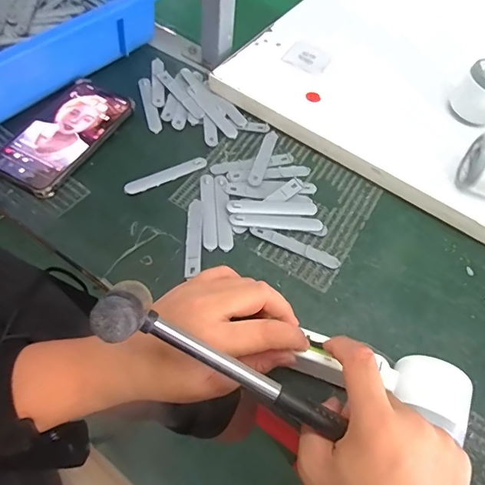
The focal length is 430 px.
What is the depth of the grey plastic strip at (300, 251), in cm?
44.2
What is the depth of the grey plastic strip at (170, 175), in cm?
47.6
